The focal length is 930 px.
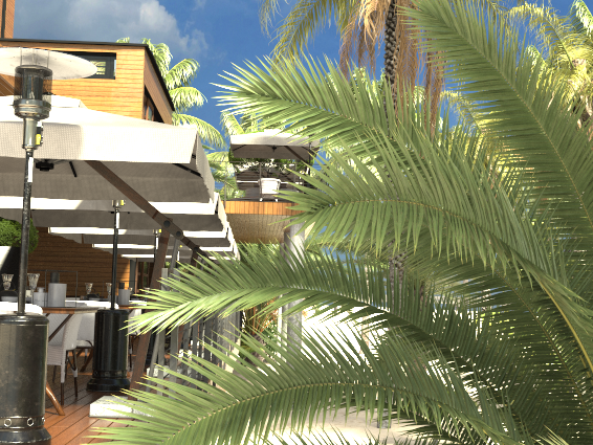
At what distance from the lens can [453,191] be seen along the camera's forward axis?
10.4ft

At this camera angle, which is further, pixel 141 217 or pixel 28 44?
pixel 28 44

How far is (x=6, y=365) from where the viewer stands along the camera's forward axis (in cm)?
494

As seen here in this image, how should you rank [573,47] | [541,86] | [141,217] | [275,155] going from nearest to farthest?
[541,86] < [141,217] < [573,47] < [275,155]

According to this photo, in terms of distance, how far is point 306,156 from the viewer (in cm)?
2695

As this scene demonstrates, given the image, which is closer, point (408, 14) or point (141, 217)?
point (408, 14)

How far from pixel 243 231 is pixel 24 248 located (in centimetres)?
2401

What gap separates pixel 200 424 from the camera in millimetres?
3209

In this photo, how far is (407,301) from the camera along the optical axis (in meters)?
4.53

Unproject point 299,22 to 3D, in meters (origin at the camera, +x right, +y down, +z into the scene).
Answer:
(0.06, -4.81, 22.32)

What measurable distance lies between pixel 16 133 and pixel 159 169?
2298 mm

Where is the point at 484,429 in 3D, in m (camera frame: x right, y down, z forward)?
(0.75, 0.82, 3.70)

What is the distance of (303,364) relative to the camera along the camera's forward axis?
3458mm

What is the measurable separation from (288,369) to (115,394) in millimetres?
4918

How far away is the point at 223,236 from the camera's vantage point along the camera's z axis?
488 inches

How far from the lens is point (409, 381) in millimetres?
3628

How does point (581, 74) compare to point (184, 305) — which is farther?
point (581, 74)

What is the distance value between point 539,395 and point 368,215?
2.20m

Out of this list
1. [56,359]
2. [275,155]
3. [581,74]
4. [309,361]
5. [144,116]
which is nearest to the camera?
[309,361]

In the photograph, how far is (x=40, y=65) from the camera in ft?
17.7

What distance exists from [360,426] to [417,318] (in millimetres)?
15857

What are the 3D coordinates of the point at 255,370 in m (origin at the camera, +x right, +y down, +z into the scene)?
(-0.15, 0.54, 3.38)

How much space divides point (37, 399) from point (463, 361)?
229 centimetres
